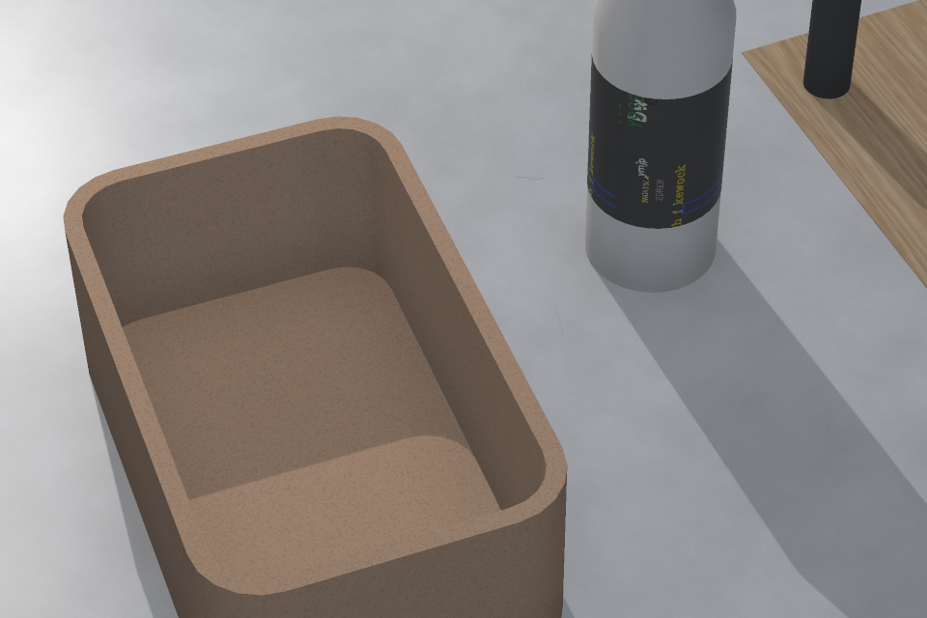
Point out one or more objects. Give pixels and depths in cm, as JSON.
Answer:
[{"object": "bin", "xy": [313, 386], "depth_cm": 110.0}]

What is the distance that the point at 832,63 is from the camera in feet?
3.990

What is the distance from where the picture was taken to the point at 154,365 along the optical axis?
1110 millimetres

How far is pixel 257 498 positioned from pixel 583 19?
0.347 m

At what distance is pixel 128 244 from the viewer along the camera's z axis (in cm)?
109.6

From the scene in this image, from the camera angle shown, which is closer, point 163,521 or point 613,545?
point 163,521

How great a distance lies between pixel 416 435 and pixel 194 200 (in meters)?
0.140

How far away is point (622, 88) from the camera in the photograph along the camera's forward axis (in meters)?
1.063

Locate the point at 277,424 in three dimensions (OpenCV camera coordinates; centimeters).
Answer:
(-8.0, 4.9, 108.5)

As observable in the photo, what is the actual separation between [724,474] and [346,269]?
0.203 metres

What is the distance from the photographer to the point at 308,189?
1.111m

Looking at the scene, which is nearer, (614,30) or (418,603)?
(418,603)

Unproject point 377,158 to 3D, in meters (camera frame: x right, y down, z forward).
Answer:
(-0.037, -0.065, 1.094)

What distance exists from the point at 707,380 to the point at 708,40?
0.154m

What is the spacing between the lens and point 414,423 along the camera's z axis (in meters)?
1.085

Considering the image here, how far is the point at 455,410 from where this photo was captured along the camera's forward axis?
1.083m

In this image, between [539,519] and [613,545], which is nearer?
[539,519]

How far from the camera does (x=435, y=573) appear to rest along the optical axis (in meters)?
0.941
